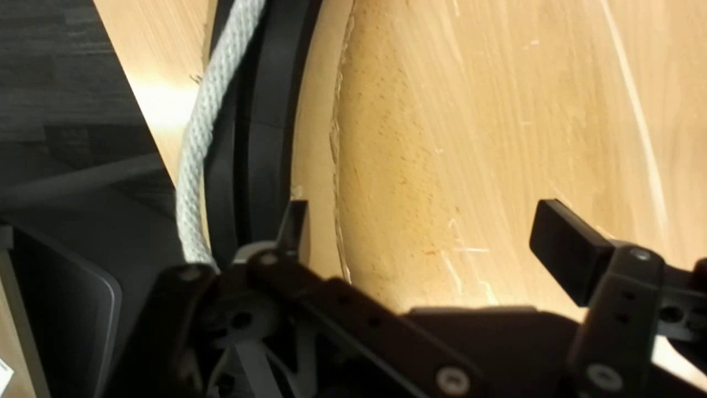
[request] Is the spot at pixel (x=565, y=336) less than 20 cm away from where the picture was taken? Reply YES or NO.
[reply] YES
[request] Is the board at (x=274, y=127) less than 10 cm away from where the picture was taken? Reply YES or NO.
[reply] NO
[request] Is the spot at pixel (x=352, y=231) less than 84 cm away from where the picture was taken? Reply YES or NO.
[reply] YES
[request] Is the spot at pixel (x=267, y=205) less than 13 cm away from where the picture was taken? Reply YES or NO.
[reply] NO
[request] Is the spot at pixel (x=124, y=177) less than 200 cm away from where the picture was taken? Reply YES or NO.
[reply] YES
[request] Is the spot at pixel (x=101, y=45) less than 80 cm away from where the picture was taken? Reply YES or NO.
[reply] NO
